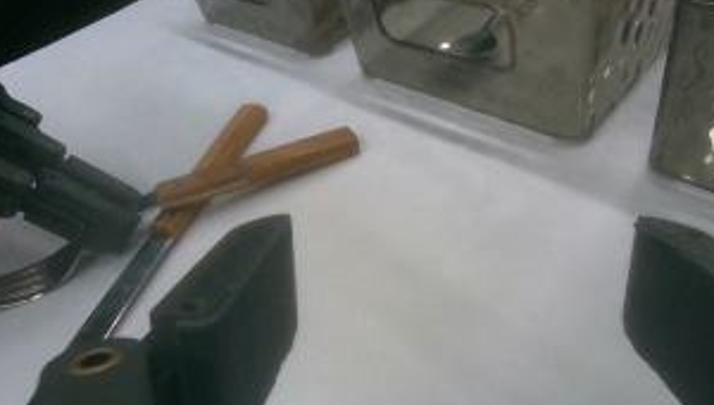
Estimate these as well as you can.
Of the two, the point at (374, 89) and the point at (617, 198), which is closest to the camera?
point at (617, 198)
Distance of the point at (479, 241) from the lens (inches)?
8.2
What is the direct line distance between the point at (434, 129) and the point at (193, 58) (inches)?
8.5
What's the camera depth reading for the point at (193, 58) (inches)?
15.6
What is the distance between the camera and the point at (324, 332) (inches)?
7.7
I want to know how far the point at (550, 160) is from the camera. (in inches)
9.1
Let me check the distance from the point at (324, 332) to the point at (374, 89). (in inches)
6.4
